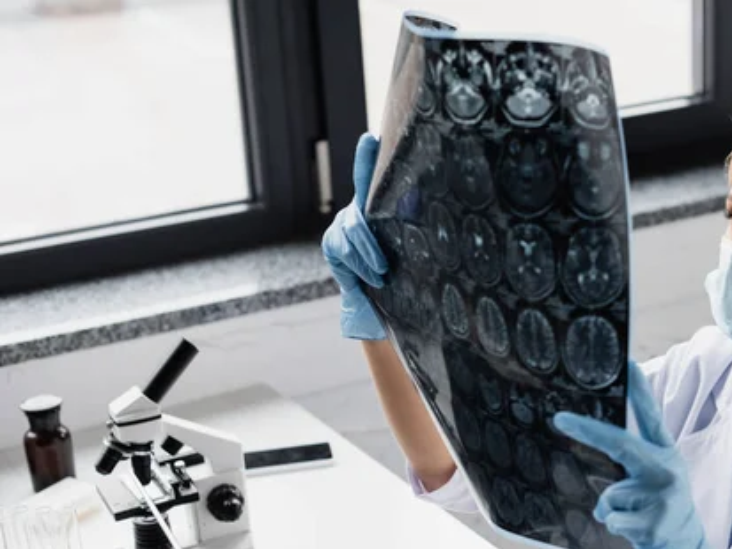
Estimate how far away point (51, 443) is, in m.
1.74
